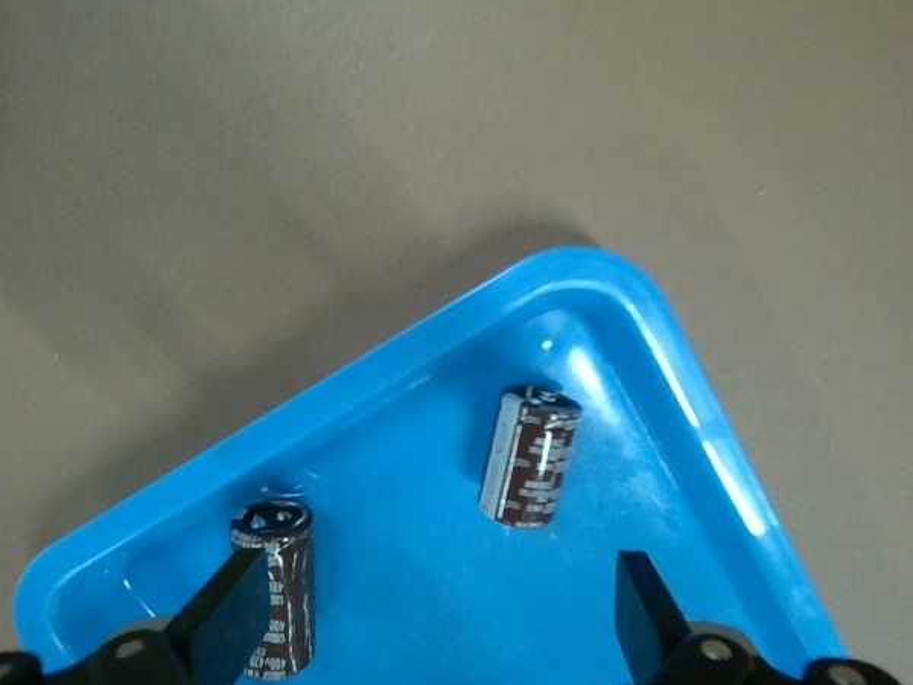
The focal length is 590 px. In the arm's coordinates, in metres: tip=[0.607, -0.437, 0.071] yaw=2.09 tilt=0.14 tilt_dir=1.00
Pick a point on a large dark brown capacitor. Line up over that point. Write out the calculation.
Large dark brown capacitor: at (277, 527)
Going straight down, the gripper lands at: (441, 479)
Error right in the picture ≈ -0.061 m
Error up in the picture ≈ -0.008 m
Picture right, in the arm's axes = (cos(yaw), sin(yaw)) = (cos(2.09), sin(2.09)) = (-0.496, 0.868)
Picture up, in the arm's axes = (-sin(yaw), cos(yaw)) = (-0.868, -0.496)
Move = error right × picture right + error up × picture up = -0.061 × (-0.496, 0.868) + (-0.008) × (-0.868, -0.496) = (0.037, -0.049) m
Target = tip + move = (0.607, -0.437) + (0.037, -0.049) = (0.644, -0.486) m
Distance to move = √(0.037² + (-0.049)²) = 0.061 m
Lined up before moving (within 0.02 m)? 0.061 ≥ 0.02, so no
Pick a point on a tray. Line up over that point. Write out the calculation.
Tray: at (452, 612)
Going straight down, the gripper lands at: (441, 479)
Error right in the picture ≈ 0.002 m
Error up in the picture ≈ -0.061 m
Picture right, in the arm's axes = (cos(yaw), sin(yaw)) = (cos(2.09), sin(2.09)) = (-0.496, 0.868)
Picture up, in the arm's axes = (-sin(yaw), cos(yaw)) = (-0.868, -0.496)
Move = error right × picture right + error up × picture up = 0.002 × (-0.496, 0.868) + (-0.061) × (-0.868, -0.496) = (0.052, 0.032) m
Target = tip + move = (0.607, -0.437) + (0.052, 0.032) = (0.659, -0.405) m
Distance to move = √(0.052² + 0.032²) = 0.061 m
Lined up before moving (within 0.02 m)? 0.061 ≥ 0.02, so no
